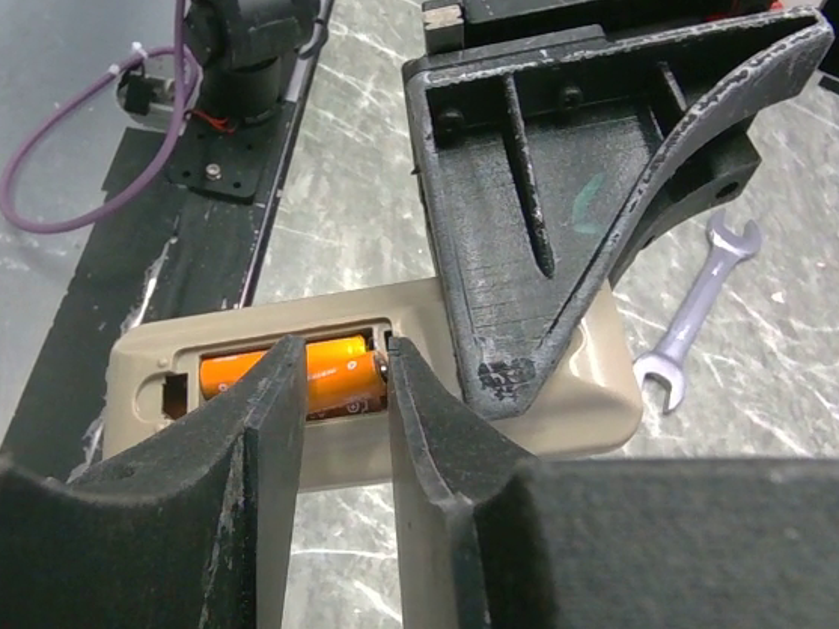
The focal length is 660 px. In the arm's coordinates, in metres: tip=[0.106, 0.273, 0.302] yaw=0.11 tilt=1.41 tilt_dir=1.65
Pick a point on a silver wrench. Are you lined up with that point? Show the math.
Silver wrench: at (660, 364)
Where the gripper would land if lowered straight down: (342, 357)
Gap right in the image ≈ 0.280 m
Gap up in the image ≈ 0.132 m
Image right, in the arm's axes = (cos(yaw), sin(yaw)) = (cos(0.11), sin(0.11)) = (0.994, 0.110)
Image up, in the arm's axes = (-sin(yaw), cos(yaw)) = (-0.110, 0.994)
Move = gap right × image right + gap up × image up = 0.280 × (0.994, 0.110) + 0.132 × (-0.110, 0.994) = (0.264, 0.162) m
Target = tip + move = (0.106, 0.273) + (0.264, 0.162) = (0.370, 0.435) m
Length of the move = √(0.264² + 0.162²) = 0.310 m
Lined up (within 0.02 m)? 0.310 ≥ 0.02, so no
